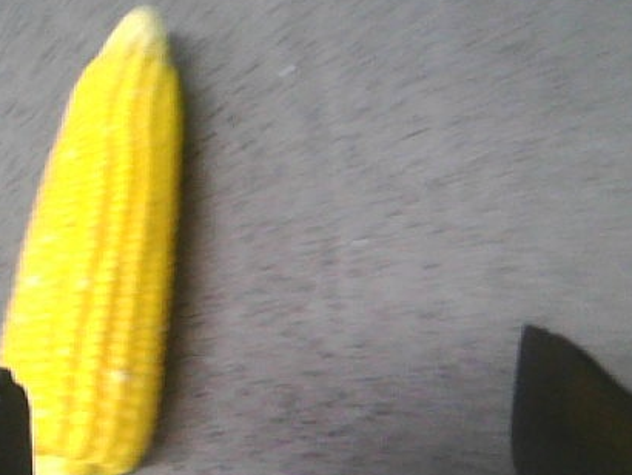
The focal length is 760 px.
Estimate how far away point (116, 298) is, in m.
0.237
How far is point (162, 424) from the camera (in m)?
0.259
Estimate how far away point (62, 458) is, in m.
0.221
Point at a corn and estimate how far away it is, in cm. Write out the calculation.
Location: (87, 315)
Edges: (27, 238), (173, 251)
Size in pixels = sqrt((173 - 27)**2 + (251 - 238)**2) = 147 px
Physical size ~ 4.8 cm
Depth = focal length * physical size / size in pixels = 760 * 4.8 / 147 = 24.8 cm
